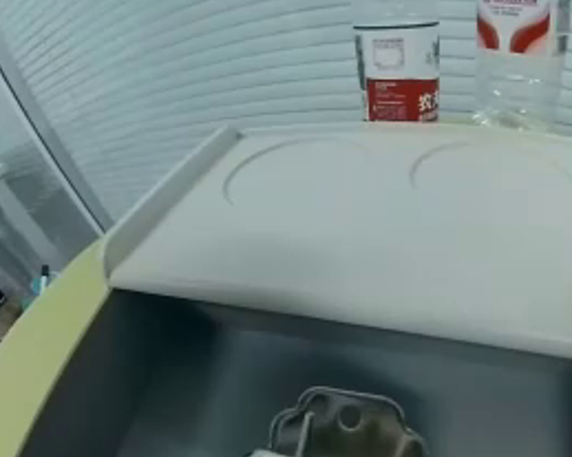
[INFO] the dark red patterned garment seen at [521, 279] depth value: no dark red patterned garment in this image
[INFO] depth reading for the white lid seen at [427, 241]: 0.127 m
